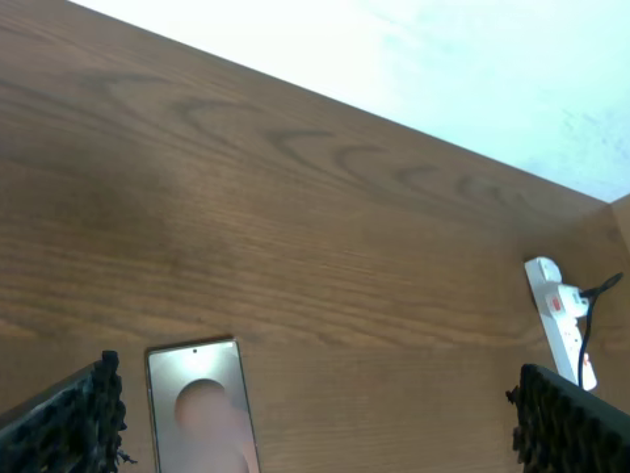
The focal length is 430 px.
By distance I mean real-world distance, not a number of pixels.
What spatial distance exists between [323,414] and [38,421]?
1.206 feet

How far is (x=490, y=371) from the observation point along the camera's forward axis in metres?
0.551

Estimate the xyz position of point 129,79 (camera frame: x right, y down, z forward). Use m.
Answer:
(-0.197, -0.167, 0.457)

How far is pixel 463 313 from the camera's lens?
1.881 ft

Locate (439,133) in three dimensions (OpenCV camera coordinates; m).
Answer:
(0.211, -0.175, 0.717)

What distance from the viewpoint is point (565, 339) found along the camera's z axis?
62.4cm

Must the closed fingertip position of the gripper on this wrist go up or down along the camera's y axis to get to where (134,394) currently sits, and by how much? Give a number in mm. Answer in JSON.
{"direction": "down", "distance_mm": 90}

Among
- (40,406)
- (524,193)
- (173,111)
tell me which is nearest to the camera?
(40,406)

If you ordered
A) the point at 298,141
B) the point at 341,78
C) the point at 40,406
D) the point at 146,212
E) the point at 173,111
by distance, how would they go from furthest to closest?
1. the point at 341,78
2. the point at 298,141
3. the point at 173,111
4. the point at 146,212
5. the point at 40,406

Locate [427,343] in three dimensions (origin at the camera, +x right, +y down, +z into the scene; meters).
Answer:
(0.137, 0.131, 0.516)

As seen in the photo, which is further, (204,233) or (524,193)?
(524,193)

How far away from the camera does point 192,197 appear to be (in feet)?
1.431

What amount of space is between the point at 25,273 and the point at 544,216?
0.823 m

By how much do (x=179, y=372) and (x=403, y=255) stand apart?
1.052 ft

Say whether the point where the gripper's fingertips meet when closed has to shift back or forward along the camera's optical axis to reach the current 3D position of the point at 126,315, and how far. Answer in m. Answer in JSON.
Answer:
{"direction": "forward", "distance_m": 0.262}

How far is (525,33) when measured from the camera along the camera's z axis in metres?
0.546

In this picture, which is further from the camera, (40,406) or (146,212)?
(146,212)

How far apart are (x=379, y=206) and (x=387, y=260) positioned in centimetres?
7.8

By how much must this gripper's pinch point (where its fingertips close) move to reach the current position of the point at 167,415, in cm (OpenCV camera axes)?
(-11.8, 10.6, 24.1)

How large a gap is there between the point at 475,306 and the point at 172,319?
1.355 feet

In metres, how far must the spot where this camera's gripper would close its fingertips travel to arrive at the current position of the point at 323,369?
0.348

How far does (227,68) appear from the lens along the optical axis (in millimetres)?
537

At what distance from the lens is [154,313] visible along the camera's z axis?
0.369 metres

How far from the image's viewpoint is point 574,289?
0.630 meters

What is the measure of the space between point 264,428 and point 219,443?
0.144ft

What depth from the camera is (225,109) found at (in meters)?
0.508
